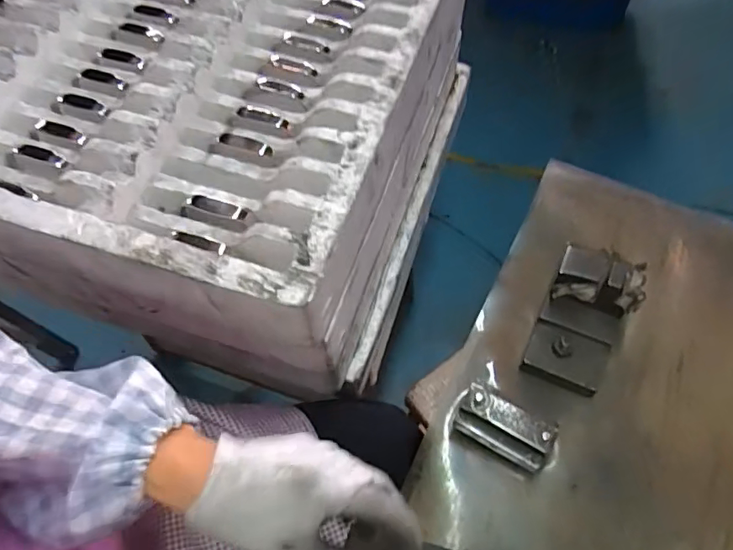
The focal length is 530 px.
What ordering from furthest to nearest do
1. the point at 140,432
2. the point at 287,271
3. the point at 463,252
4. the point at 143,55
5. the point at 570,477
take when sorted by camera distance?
the point at 463,252
the point at 143,55
the point at 570,477
the point at 287,271
the point at 140,432

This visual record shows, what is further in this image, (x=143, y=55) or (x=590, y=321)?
(x=143, y=55)

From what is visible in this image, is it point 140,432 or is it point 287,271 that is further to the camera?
point 287,271

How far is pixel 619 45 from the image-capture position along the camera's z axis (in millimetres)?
1652

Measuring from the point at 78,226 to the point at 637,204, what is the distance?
50.9cm

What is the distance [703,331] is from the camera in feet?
1.575

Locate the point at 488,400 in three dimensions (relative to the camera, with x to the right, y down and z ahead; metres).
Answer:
(0.092, 0.094, 0.401)

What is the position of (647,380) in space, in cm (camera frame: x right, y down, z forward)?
(23.8, 8.9, 45.3)

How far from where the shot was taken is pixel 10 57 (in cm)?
48.7

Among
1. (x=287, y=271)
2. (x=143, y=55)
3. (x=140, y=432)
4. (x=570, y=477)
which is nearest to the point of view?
(x=140, y=432)

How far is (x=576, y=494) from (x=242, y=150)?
0.389 meters

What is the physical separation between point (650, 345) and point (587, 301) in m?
0.074

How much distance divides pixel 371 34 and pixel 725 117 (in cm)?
188.0

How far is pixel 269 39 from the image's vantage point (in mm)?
540

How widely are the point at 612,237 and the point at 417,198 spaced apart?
0.284 meters

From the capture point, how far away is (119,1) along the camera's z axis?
569 mm

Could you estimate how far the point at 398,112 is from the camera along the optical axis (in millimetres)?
471

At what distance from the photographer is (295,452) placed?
0.327m

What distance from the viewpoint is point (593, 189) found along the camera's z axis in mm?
555

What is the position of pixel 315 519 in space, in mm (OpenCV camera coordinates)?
(-30, 142, 311)

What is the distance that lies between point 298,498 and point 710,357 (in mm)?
381

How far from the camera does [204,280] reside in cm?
37.1

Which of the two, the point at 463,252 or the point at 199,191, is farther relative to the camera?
the point at 463,252
